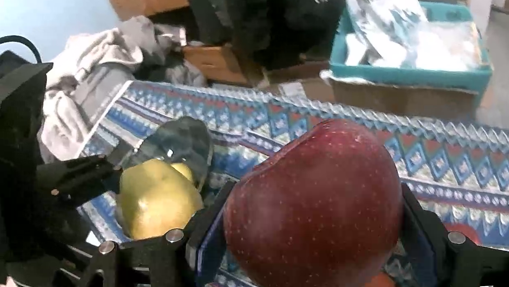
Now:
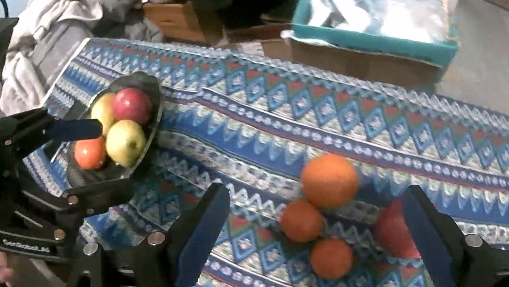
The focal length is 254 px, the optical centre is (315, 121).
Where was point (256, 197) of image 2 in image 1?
hidden
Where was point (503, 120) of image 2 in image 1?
out of view
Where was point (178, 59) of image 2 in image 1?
[221, 103]
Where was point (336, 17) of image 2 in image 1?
[372, 53]
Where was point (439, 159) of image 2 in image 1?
[479, 188]
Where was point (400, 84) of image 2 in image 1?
[438, 117]
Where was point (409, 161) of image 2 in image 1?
[450, 193]
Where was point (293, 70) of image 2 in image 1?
[334, 111]
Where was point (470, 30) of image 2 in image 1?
[503, 48]
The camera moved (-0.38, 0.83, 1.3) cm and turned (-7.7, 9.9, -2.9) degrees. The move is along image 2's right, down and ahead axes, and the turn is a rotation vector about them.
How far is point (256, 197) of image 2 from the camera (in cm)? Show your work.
In image 1: hidden, so can't triangulate
Depth ≈ 30.4 cm
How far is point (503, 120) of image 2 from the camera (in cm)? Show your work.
In image 1: out of view, so can't triangulate
Depth ≈ 32.3 cm
